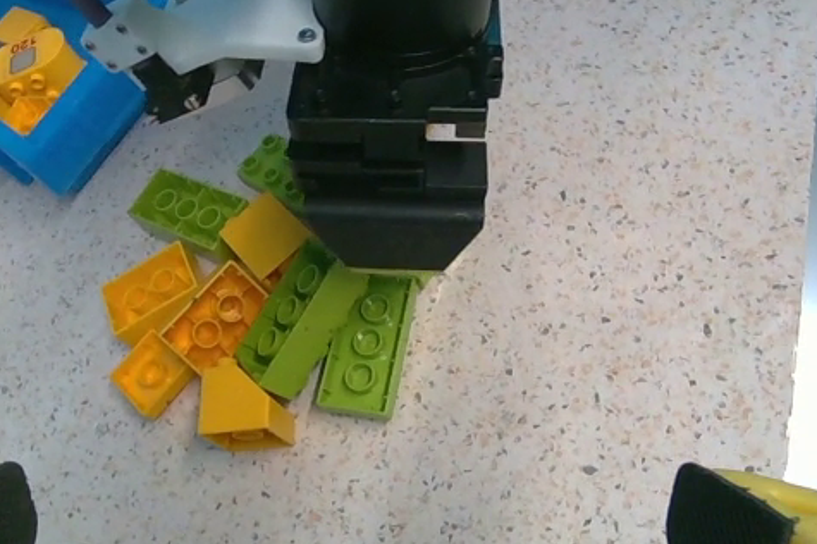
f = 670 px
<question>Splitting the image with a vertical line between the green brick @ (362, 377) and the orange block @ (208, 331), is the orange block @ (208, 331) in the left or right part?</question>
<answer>left</answer>
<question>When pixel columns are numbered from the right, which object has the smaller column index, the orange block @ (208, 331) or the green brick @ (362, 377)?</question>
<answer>the green brick</answer>
